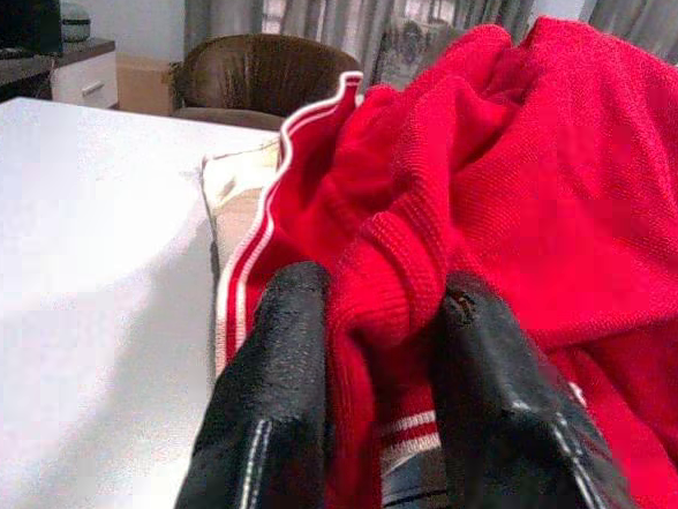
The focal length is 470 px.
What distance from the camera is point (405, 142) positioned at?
10.1 centimetres

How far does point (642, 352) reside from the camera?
0.403 feet

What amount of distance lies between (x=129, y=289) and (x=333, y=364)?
0.745 ft

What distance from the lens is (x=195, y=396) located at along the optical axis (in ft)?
0.669

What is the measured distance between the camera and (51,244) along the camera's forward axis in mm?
289

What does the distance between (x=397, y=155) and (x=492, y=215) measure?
0.030 meters

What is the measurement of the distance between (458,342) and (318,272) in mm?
28

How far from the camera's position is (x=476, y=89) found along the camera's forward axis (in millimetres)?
155

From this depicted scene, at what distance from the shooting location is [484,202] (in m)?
0.112

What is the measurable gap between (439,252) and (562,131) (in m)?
0.078

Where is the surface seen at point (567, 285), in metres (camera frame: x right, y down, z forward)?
(0.055, 0.008, 0.113)

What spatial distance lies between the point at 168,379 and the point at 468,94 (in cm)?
17.2

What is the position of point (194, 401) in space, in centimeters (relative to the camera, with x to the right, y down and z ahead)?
(-6.3, 6.4, 20.1)

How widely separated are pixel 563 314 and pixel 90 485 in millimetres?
163

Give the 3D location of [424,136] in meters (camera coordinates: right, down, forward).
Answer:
(0.019, -0.026, 0.101)

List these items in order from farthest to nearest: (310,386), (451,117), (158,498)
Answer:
(158,498), (451,117), (310,386)

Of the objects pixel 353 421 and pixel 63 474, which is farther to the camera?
pixel 63 474

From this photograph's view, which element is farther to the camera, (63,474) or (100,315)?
(100,315)

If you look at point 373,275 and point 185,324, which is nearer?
point 373,275

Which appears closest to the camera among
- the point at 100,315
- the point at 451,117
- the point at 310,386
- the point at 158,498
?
the point at 310,386

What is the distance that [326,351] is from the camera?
69mm

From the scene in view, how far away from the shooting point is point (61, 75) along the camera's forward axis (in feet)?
4.259

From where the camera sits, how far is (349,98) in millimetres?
239
